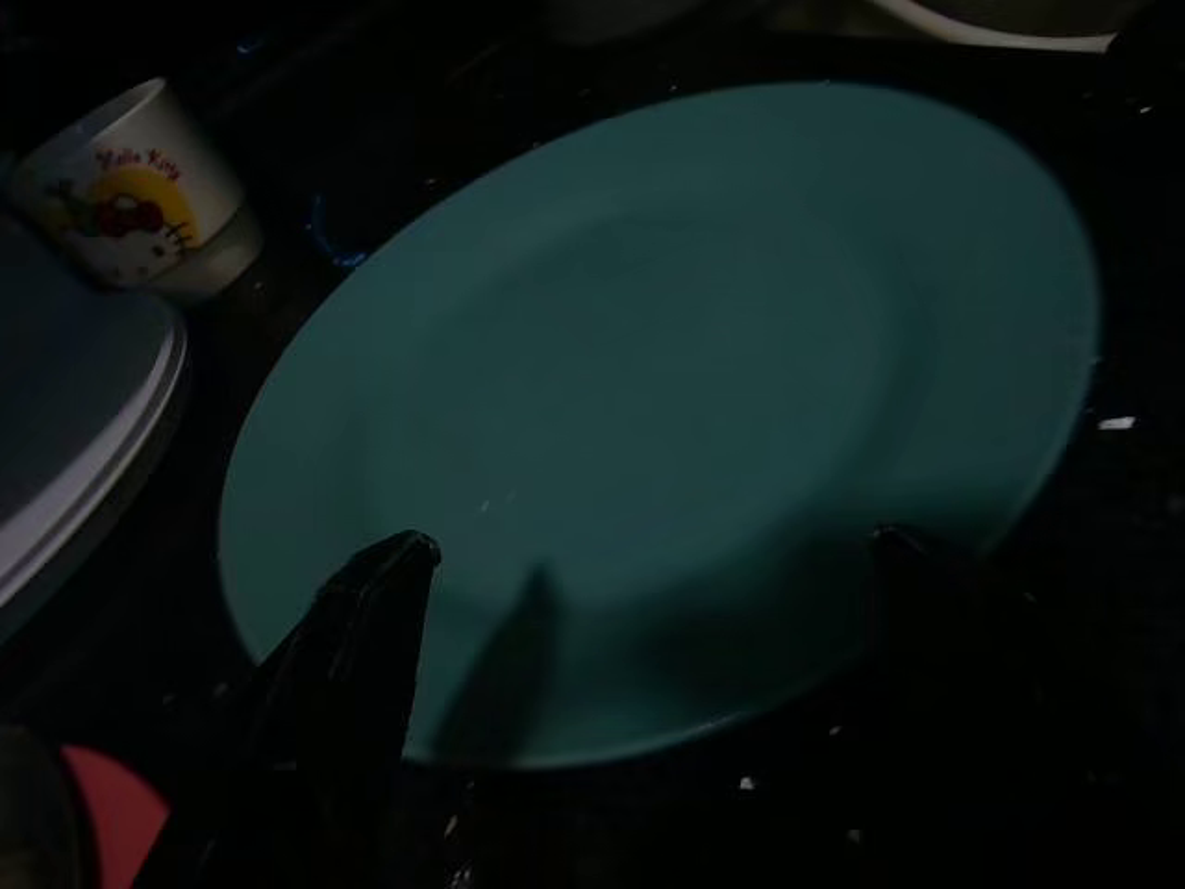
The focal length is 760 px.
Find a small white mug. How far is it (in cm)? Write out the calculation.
Location: (126, 191)
Edges: (74, 259), (215, 154)
Apparent span = sqrt((215 - 74)^2 + (259 - 154)^2) = 176 px
Physical span ≈ 8.1 cm
Depth = focal length * physical span / apparent span = 760 * 8.1 / 176 = 35.0 cm
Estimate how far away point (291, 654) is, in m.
0.079
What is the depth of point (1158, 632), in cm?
11.5
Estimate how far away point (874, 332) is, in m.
0.163
